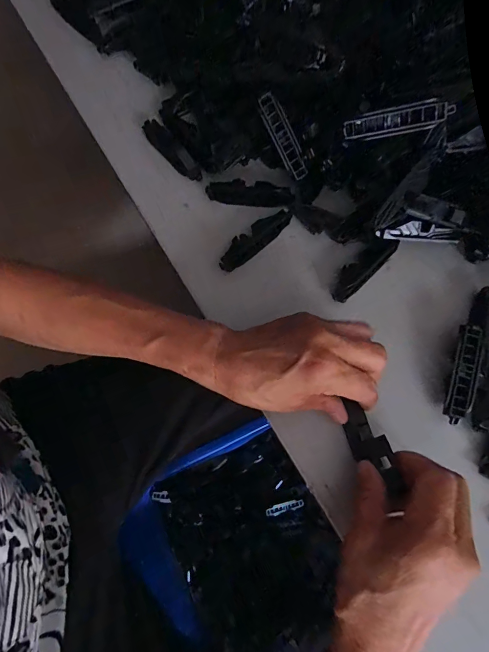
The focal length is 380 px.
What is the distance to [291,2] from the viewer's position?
1.107ft

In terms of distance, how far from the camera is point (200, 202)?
0.362 m

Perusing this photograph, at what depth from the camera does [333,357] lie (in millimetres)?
247

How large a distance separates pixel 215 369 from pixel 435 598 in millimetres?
183

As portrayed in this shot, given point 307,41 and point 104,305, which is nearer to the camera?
point 104,305

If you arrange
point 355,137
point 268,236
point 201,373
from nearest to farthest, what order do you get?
point 201,373 < point 355,137 < point 268,236

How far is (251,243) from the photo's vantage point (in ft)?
1.105

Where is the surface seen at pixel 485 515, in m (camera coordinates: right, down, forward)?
(0.183, 0.144, 0.286)

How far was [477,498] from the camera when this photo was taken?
0.288 meters

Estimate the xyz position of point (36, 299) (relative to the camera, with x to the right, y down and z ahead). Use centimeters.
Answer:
(-15.7, -2.0, 28.5)

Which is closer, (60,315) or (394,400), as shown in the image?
(60,315)

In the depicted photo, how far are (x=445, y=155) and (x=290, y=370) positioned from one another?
0.232m

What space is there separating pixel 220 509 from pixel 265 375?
0.553 metres

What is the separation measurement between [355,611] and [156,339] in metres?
0.210

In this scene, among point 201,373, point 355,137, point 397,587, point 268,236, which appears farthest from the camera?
point 268,236

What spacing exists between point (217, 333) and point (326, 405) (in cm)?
9.9

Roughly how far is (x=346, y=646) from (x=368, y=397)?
0.469 feet

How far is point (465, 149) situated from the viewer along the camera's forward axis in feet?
1.024

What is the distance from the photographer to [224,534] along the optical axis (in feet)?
2.306

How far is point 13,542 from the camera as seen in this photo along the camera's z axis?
0.774ft

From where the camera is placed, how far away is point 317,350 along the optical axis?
0.805 feet

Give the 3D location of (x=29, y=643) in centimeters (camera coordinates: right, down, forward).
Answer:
(-12.8, 18.9, 22.4)

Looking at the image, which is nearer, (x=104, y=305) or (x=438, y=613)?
(x=438, y=613)
